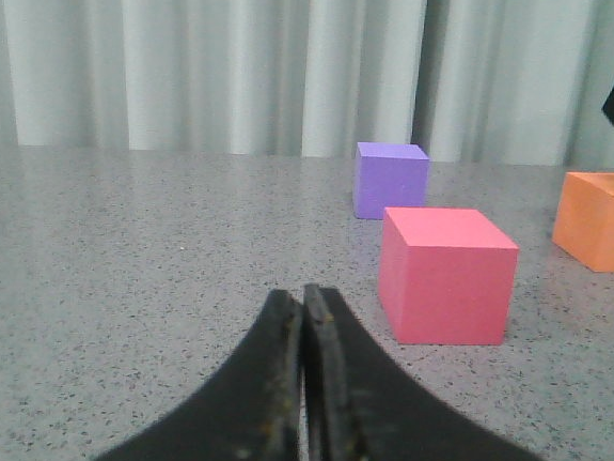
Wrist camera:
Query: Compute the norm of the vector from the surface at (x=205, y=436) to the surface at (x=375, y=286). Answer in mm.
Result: 308 millimetres
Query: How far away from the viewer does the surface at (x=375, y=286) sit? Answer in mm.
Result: 365 millimetres
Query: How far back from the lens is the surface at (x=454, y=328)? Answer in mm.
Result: 300 millimetres
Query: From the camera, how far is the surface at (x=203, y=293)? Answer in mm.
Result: 344 millimetres
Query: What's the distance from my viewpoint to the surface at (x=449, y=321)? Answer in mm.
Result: 298 millimetres
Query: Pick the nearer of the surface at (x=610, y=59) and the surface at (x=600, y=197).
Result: The surface at (x=600, y=197)
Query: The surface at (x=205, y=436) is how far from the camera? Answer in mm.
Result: 63 millimetres
